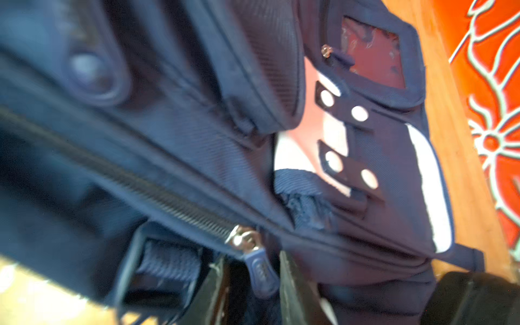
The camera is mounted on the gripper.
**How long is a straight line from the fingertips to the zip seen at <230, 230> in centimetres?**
3 centimetres

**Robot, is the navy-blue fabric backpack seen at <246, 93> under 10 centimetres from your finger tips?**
yes

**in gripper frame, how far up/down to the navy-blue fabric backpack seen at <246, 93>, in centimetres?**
up 8 centimetres

